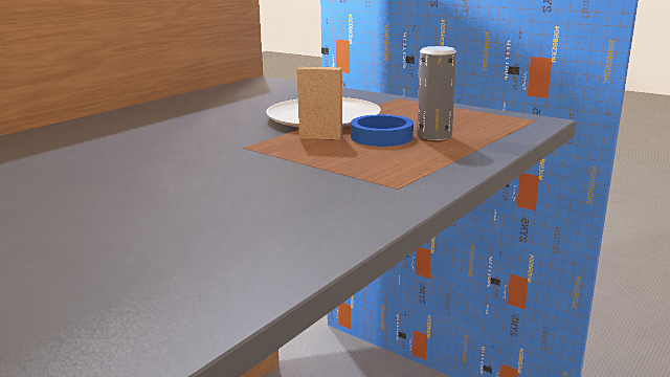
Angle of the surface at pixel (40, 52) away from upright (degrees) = 0
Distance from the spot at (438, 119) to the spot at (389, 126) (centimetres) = 9.7
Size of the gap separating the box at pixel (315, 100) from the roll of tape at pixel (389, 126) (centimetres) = 1.2
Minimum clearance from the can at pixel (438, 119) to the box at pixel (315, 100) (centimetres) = 11.4
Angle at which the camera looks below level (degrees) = 21
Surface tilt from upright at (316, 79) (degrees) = 0
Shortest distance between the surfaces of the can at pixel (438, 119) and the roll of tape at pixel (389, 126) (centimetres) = 0.6
